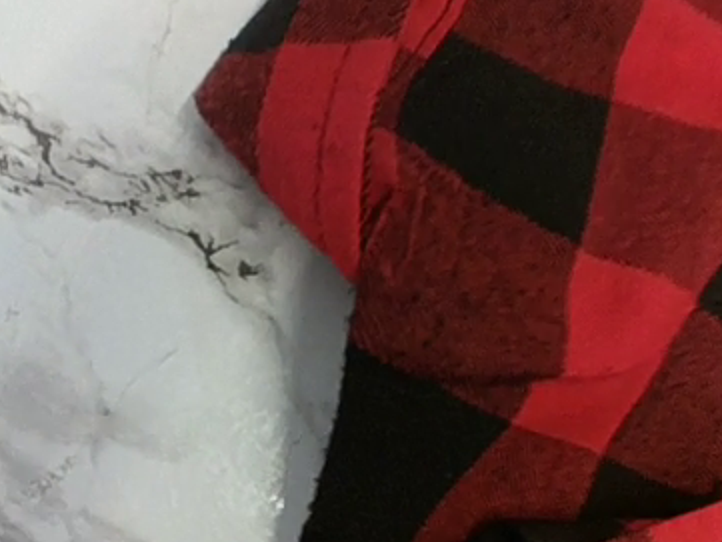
The range from the camera to the point at (279, 499) is 119 millimeters.
The point at (385, 23) lies at roughly 100 millimeters from the camera.
The estimated depth of the point at (621, 359) from the camera is 112 millimeters.
The direct distance between the point at (389, 183) and the point at (355, 385) works out to 31 millimeters.
